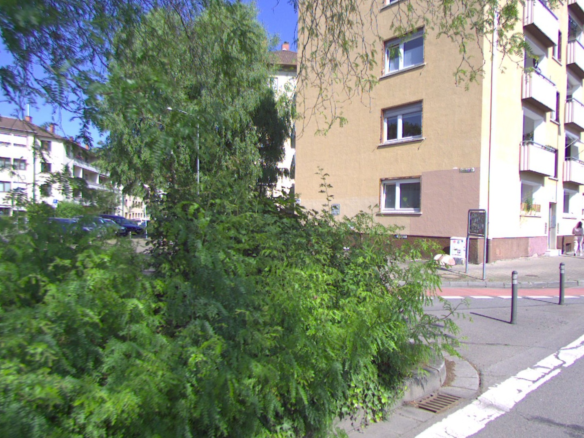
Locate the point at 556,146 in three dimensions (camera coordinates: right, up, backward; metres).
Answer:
(12.29, 3.24, -19.09)

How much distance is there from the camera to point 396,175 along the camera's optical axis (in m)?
16.5

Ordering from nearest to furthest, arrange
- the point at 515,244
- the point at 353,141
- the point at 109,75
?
the point at 109,75, the point at 515,244, the point at 353,141

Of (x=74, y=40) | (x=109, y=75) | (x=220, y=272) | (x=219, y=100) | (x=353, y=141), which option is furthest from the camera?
(x=353, y=141)

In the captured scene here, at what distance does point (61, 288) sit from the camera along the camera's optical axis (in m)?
3.78

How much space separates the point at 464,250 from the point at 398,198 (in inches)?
138

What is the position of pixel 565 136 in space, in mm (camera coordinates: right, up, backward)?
(13359, 3846, -20030)

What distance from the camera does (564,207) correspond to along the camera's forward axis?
20083 millimetres

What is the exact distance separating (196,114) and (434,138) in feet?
47.3

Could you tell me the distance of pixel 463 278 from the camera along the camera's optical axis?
11109 mm

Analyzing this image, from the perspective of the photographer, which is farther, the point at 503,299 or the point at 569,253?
the point at 569,253

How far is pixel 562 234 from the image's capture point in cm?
1992

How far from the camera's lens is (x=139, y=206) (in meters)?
2.05

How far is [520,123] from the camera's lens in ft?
52.8

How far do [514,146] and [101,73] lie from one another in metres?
17.1

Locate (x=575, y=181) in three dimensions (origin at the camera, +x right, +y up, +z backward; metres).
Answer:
(14.39, 1.82, -20.81)

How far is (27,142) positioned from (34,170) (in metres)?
3.72

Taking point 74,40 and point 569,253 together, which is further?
point 569,253

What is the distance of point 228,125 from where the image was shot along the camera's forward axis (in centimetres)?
237

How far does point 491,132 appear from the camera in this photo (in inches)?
563

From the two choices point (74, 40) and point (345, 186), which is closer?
point (74, 40)

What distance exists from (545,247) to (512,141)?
573 centimetres

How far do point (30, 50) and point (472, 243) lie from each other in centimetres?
1461
